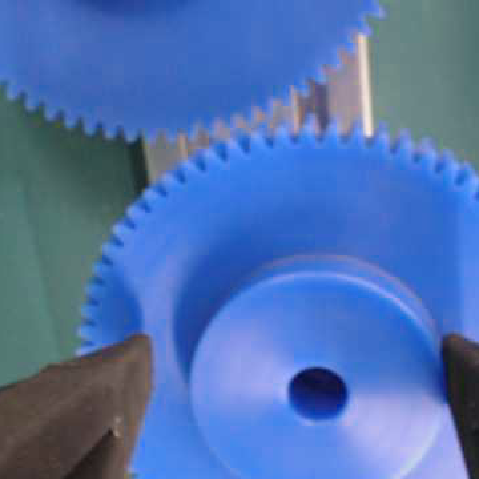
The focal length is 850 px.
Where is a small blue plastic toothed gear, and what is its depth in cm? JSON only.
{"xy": [297, 272], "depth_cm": 14.0}
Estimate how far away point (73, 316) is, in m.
0.278
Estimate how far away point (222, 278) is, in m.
0.151
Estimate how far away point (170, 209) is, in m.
0.147
